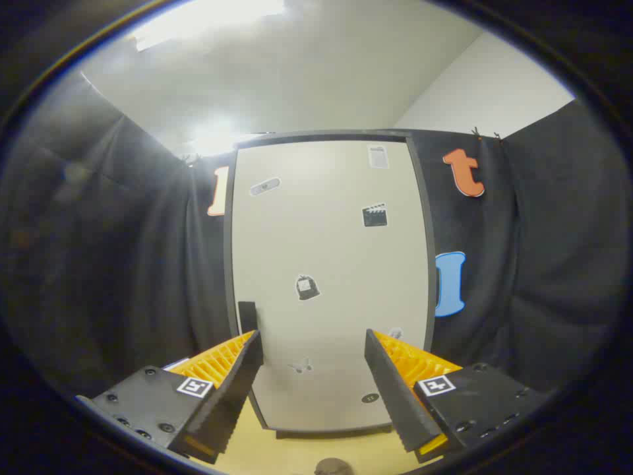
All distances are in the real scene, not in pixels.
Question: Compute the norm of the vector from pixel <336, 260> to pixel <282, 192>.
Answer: About 0.171 m.

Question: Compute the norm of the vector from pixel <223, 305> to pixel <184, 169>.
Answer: About 0.857 m.

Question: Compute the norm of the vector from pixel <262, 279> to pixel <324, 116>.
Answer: About 2.336 m.

